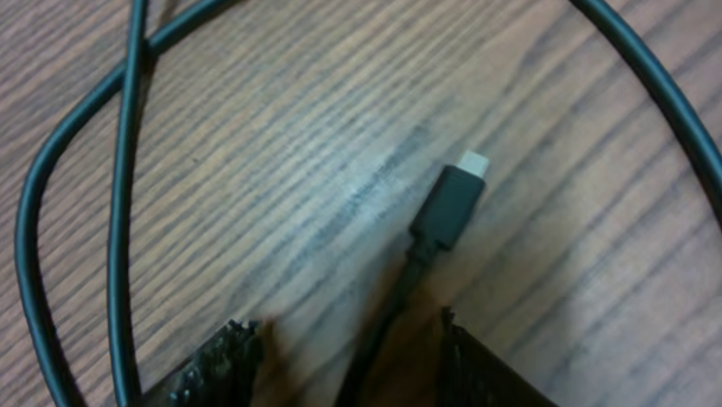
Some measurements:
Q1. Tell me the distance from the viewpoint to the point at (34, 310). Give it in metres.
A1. 0.112

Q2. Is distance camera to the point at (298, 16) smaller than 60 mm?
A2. Nope

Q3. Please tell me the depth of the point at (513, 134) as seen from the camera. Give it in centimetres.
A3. 10.6

